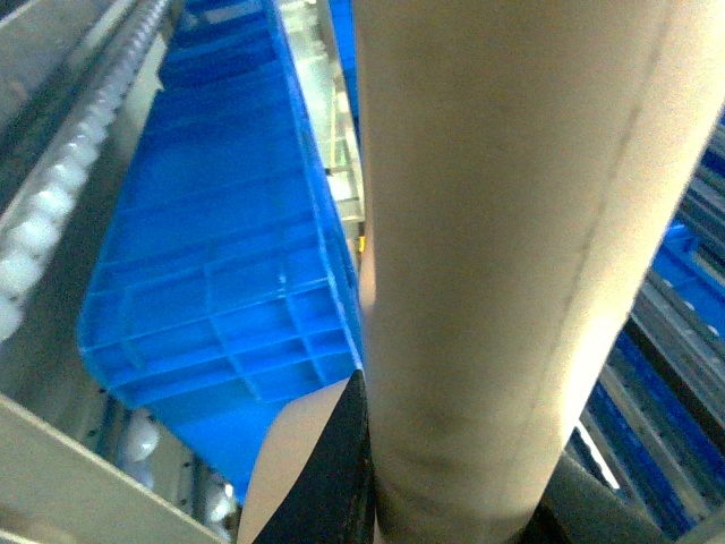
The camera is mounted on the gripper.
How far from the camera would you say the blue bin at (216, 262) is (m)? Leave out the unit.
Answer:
0.301
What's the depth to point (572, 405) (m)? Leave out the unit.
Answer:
0.056
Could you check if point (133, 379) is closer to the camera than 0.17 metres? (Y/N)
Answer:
N
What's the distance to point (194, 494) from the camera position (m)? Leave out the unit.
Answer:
0.404
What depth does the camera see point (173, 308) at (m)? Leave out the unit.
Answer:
0.278
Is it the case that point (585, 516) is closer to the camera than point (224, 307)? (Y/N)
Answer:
Y
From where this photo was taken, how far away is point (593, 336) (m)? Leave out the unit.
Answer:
0.050
